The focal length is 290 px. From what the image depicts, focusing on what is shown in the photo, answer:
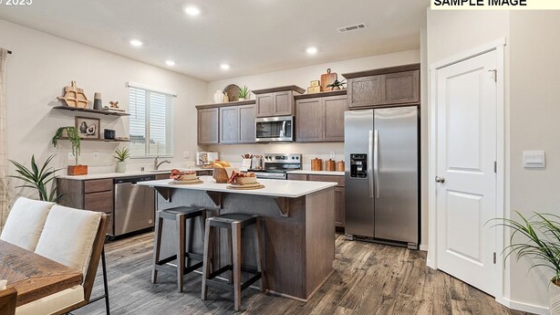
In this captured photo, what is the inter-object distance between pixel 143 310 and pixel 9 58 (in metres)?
3.48

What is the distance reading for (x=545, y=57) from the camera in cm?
216

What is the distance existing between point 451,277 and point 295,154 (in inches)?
123

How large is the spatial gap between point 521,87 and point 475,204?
1.02 m

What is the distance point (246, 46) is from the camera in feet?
14.3

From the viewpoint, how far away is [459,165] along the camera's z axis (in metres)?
2.74

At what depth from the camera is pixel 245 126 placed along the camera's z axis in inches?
222

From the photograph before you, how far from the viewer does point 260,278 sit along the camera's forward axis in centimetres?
251

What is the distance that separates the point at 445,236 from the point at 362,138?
64.5 inches

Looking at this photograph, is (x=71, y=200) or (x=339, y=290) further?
(x=71, y=200)

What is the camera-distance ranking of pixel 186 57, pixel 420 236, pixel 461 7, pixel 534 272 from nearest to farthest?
1. pixel 534 272
2. pixel 461 7
3. pixel 420 236
4. pixel 186 57

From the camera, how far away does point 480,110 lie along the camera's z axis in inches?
100.0

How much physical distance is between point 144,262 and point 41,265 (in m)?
2.25

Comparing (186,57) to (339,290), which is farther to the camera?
(186,57)

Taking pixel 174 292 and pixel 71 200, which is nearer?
pixel 174 292

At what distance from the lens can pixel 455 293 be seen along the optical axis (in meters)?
2.51

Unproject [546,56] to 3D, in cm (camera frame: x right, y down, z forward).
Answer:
(197, -75, 216)

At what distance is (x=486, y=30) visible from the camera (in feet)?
8.08

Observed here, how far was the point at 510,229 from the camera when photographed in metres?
2.29

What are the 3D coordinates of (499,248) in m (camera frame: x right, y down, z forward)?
(1.77, 0.74, 2.36)

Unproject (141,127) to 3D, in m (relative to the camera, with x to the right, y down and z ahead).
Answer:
(-2.41, -0.53, 5.15)

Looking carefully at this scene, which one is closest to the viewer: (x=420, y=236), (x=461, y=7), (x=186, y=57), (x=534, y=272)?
(x=534, y=272)

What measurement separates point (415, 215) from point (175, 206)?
2900 millimetres
